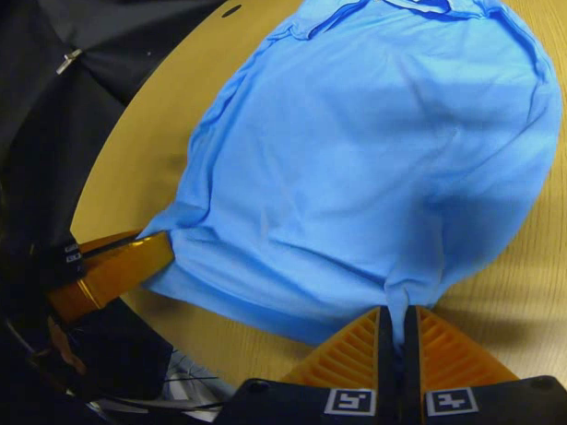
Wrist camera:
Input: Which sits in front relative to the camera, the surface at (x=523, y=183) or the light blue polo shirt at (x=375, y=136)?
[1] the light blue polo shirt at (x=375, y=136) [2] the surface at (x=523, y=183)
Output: 2
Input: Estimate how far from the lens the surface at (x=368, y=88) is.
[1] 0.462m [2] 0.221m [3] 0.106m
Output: 2
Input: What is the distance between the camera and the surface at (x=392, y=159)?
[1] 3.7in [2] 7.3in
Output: 2
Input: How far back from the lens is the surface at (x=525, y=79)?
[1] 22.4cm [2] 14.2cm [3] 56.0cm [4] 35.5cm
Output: 2
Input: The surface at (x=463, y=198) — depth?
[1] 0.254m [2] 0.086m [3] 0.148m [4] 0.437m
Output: 3
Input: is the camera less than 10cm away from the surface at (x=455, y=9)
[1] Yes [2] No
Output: 2
